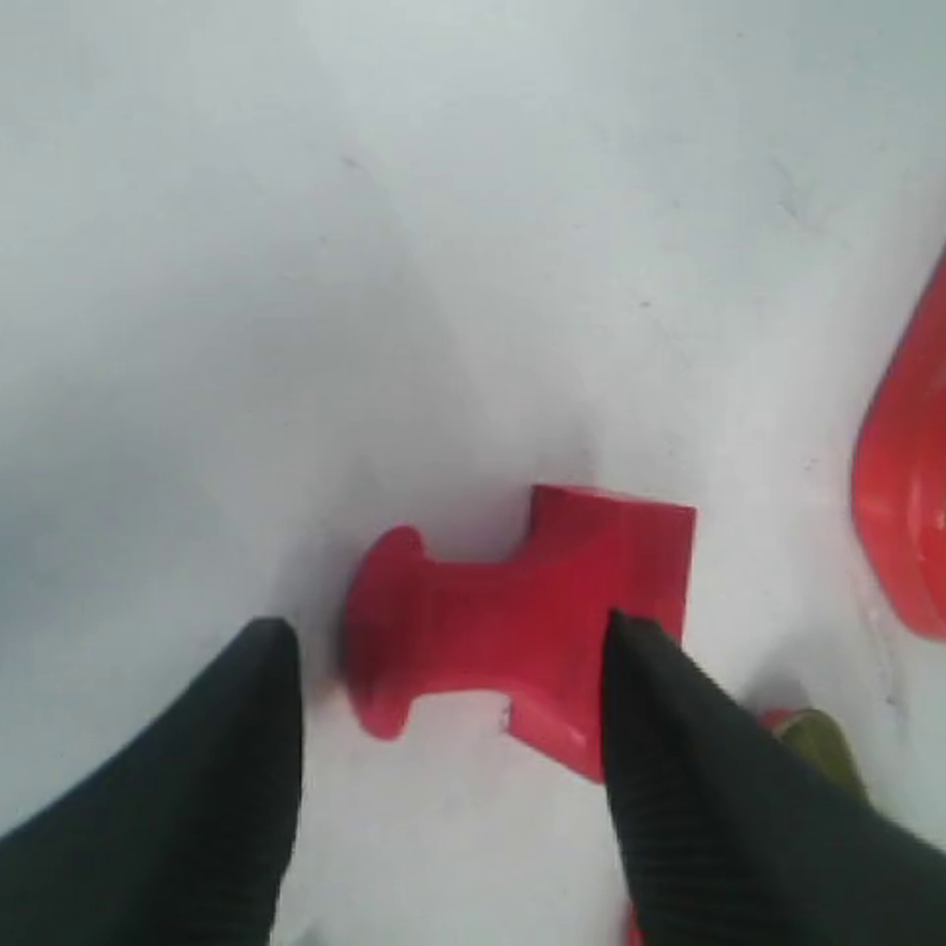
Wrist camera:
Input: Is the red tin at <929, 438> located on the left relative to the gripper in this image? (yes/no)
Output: no
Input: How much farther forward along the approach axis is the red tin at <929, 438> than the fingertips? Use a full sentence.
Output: Projected onto the approach axis, the distance from the fingertips to the red tin at <929, 438> comes to 10.4cm.
